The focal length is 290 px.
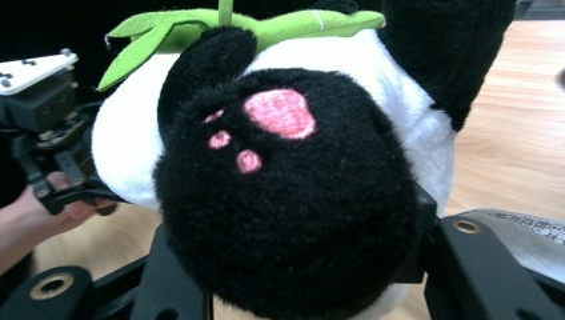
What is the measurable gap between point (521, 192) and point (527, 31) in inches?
8.21

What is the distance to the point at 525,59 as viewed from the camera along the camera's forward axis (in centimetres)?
29.0

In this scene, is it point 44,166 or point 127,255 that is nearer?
point 44,166

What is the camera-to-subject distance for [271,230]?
0.137 feet

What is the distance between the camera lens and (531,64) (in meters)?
0.28

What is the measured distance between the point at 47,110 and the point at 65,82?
27 millimetres

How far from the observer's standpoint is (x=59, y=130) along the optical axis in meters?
0.24

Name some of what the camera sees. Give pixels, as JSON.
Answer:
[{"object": "grey printed bag", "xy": [520, 234]}]

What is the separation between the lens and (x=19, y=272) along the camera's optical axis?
397 millimetres

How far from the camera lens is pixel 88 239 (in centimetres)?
39.8

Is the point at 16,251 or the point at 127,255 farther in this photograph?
the point at 127,255

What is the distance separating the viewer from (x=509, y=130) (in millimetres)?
251

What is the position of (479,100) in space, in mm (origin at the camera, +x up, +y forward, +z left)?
(58, 282, -193)

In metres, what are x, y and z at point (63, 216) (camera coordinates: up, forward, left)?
(-0.056, 0.283, 0.215)

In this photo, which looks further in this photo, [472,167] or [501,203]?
[472,167]

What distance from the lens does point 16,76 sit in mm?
209

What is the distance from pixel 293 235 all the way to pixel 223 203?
0.038ft

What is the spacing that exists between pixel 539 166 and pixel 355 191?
260mm
